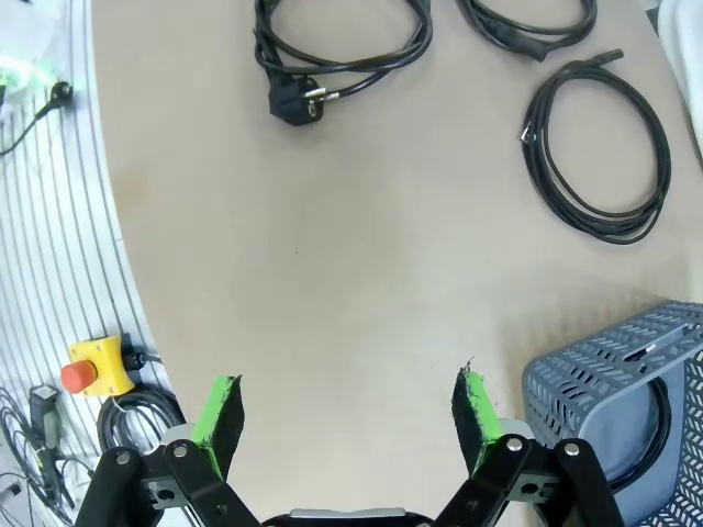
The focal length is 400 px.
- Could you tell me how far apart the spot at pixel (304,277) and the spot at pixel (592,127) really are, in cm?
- About 29.5cm
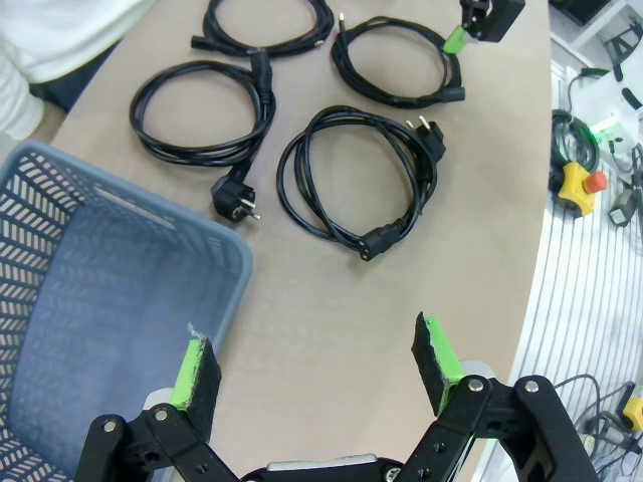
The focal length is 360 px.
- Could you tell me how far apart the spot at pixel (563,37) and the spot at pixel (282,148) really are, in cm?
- About 263.7cm
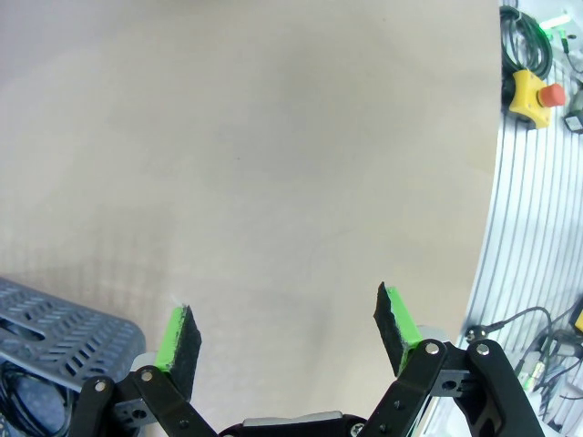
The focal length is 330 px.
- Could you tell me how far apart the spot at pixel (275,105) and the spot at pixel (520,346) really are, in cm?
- About 61.3cm
